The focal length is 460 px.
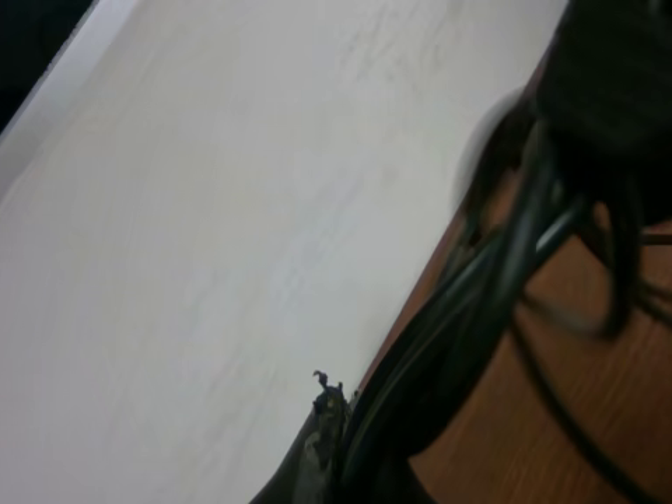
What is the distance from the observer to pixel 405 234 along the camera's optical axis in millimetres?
495

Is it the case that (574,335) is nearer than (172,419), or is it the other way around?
(574,335)

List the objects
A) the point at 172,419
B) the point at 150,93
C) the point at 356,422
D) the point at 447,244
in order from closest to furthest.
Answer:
the point at 356,422
the point at 150,93
the point at 172,419
the point at 447,244

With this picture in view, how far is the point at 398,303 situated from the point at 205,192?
0.780ft

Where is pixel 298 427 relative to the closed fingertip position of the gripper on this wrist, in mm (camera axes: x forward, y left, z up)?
(380, 42, -150)

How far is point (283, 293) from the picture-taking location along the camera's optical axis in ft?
1.455

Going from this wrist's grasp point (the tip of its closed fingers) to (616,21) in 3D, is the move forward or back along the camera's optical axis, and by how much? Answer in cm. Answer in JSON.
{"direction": "back", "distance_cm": 4.3}

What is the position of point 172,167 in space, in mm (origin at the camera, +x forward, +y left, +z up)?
(381, 134, 70)

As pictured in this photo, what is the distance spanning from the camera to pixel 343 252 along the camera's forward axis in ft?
1.525

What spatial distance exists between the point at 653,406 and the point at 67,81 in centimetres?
46.1

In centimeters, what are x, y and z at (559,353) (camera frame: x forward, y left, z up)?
(33.9, -17.1, -7.8)

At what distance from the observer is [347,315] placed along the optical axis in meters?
0.479

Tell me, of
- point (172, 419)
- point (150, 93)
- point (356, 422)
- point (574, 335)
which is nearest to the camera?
point (356, 422)

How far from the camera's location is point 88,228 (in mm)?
362

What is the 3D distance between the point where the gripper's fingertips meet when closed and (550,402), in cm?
28.9

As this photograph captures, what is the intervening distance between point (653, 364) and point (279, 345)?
1.020ft

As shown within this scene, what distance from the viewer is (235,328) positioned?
0.428 metres

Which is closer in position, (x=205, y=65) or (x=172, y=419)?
(x=205, y=65)

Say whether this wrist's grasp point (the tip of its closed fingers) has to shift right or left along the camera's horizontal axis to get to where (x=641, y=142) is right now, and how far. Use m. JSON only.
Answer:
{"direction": "right", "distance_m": 0.032}

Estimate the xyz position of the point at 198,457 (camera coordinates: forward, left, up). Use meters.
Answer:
(0.432, 0.129, -0.193)

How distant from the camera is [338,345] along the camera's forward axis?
1.574ft

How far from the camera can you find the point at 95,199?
1.182 feet

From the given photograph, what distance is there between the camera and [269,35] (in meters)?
0.397

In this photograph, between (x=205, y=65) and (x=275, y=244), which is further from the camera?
(x=275, y=244)

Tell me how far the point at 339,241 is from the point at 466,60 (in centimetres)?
24.7

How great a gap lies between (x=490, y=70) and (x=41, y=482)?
588 mm

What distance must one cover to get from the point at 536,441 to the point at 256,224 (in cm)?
28.9
